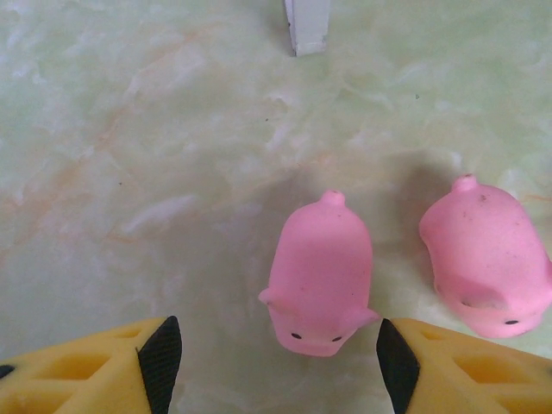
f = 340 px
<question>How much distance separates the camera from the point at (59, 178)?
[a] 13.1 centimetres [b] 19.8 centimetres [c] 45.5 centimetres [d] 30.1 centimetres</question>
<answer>[a]</answer>
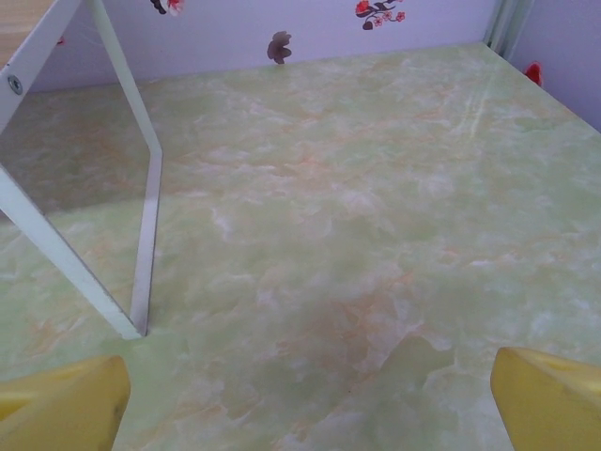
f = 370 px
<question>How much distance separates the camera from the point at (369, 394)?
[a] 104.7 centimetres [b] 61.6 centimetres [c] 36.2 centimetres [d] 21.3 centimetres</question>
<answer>[d]</answer>
